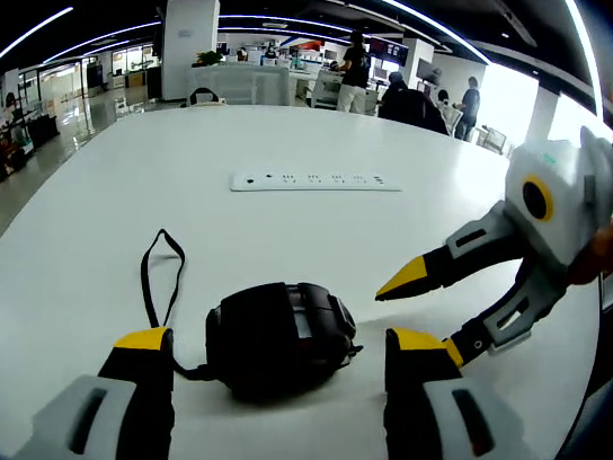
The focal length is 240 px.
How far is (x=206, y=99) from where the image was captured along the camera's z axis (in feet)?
2.372

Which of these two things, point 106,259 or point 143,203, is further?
point 143,203

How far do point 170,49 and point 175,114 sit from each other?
14.380 feet

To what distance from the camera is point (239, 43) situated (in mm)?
4415

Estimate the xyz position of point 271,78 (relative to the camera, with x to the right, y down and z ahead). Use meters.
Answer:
(-0.136, -0.619, 0.815)

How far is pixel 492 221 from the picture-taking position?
0.151 m

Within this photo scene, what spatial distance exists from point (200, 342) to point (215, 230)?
0.134 m

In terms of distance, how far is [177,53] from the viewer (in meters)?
3.054

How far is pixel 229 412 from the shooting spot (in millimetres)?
122

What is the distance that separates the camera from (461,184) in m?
0.508

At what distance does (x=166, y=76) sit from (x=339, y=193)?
16.134 feet

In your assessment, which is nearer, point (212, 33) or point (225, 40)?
point (212, 33)

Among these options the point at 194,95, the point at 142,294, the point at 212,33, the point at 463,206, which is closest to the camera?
the point at 142,294

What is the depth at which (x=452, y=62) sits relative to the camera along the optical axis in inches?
152.60

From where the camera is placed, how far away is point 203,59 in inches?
89.11

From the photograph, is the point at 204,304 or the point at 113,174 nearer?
the point at 204,304

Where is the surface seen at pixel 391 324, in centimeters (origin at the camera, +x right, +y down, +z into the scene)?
(8.0, 8.8, 19.9)

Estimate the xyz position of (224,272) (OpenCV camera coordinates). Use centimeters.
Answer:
(-7.8, 4.1, 21.5)

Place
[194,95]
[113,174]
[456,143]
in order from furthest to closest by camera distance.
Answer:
[456,143], [194,95], [113,174]

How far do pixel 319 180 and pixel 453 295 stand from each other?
26.4 cm

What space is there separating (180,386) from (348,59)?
2915 millimetres

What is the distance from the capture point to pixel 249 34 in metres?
4.369

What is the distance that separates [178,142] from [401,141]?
2.117 feet
